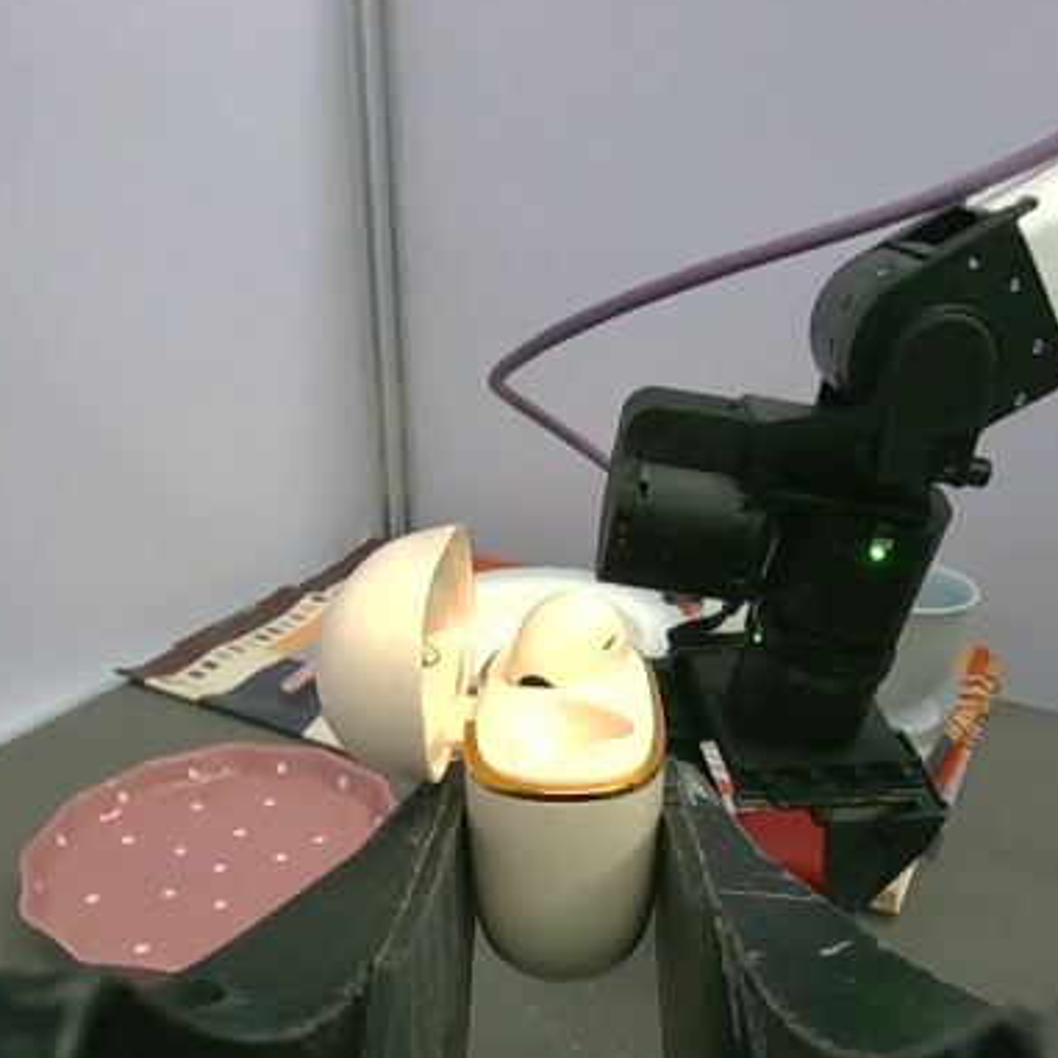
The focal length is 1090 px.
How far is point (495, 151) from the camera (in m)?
0.872
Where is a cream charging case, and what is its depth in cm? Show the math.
Pixel: (565, 762)
Opposite edges: (380, 551), (649, 912)
Apparent size = √((649 − 380)² + (912 − 551)²) = 450 px
Physical size ≈ 5.1 cm
Distance = focal length × physical size / apparent size = 1090 × 5.1 / 450 = 12.4 cm
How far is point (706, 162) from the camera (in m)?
0.796
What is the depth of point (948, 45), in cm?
69.6
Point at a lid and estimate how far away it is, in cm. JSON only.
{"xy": [392, 656], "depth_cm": 11.1}
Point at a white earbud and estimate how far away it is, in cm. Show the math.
Pixel: (573, 637)
Opposite edges: (509, 653), (622, 625)
Apparent size = √((622 − 509)² + (653 − 625)²) = 116 px
Physical size ≈ 1.5 cm
Distance = focal length × physical size / apparent size = 1090 × 1.5 / 116 = 14.1 cm
